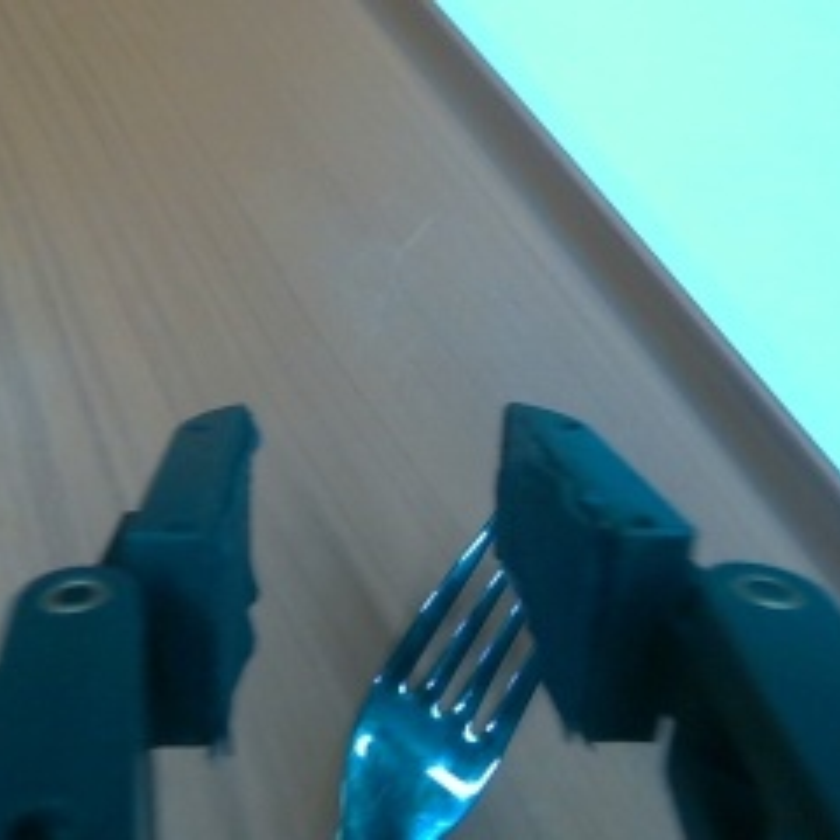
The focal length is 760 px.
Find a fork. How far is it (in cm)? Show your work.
Location: (421, 750)
Opposite edges: (385, 665), (514, 727)
Size in the image = √((514 − 385)² + (727 − 665)²) = 143 px
Physical size ≈ 2.5 cm
Distance from the camera = focal length × physical size ÷ size in the image = 760 × 2.5 ÷ 143 = 13.3 cm
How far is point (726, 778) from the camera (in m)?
0.062
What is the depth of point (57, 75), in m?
0.196
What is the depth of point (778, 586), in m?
0.068
